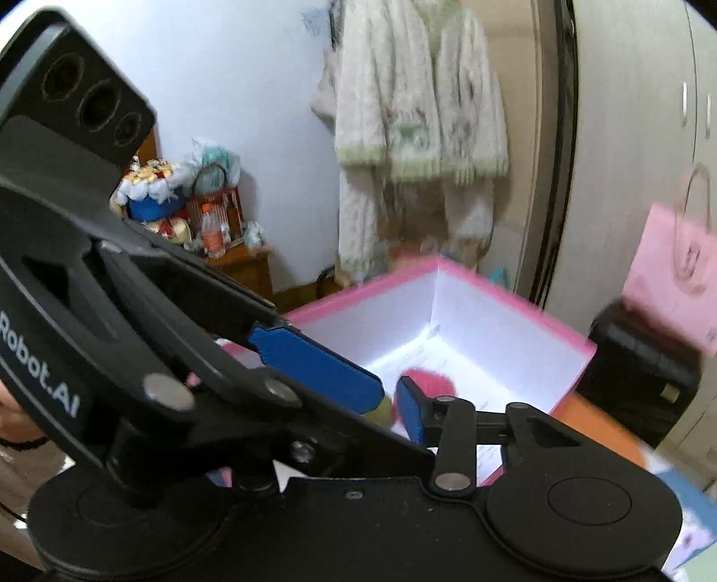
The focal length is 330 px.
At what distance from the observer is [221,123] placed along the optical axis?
1.060 meters

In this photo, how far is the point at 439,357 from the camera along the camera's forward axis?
38.1 cm

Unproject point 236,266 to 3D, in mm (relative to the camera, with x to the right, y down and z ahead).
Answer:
(-365, -142, 1002)

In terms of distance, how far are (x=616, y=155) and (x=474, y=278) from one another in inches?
27.97

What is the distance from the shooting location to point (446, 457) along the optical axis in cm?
6.9

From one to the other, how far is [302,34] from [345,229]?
89.2cm

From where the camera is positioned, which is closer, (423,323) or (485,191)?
(423,323)

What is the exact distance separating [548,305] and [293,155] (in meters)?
1.133

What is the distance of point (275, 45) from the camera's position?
0.973 metres

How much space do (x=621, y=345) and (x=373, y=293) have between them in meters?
0.672

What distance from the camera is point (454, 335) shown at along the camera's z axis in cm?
38.7

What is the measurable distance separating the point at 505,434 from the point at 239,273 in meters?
1.035

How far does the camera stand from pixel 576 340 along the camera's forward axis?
0.245 m

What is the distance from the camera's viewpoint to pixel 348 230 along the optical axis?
3.113ft

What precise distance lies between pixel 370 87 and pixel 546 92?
0.598 metres

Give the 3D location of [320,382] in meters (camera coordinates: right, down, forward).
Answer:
(-0.014, 0.031, 0.143)

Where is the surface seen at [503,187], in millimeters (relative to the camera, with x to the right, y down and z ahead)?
(529, -434, 1028)

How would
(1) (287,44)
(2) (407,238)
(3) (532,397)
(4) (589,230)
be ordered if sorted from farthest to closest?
(2) (407,238) > (1) (287,44) > (4) (589,230) > (3) (532,397)

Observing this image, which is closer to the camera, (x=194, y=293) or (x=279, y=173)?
(x=194, y=293)

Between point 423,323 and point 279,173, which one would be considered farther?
point 279,173

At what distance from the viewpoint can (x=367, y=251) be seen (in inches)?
38.64

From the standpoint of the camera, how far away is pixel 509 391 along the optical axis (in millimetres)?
330

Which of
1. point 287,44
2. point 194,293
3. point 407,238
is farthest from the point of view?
point 407,238
